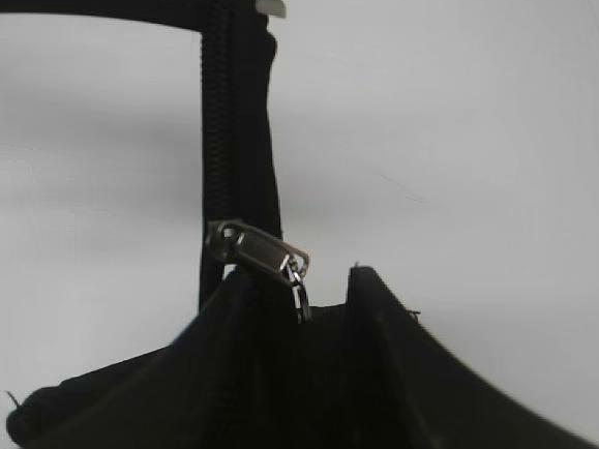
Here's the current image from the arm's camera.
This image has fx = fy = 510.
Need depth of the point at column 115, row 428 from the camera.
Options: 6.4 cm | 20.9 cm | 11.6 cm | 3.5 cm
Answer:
6.4 cm
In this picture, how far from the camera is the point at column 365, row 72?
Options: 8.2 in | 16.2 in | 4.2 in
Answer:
16.2 in
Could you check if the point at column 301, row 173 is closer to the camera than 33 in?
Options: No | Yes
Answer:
Yes
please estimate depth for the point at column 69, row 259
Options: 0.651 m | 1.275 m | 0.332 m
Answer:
0.332 m
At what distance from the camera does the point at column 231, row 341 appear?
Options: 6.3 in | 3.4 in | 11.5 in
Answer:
3.4 in
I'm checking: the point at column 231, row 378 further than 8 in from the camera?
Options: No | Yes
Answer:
No
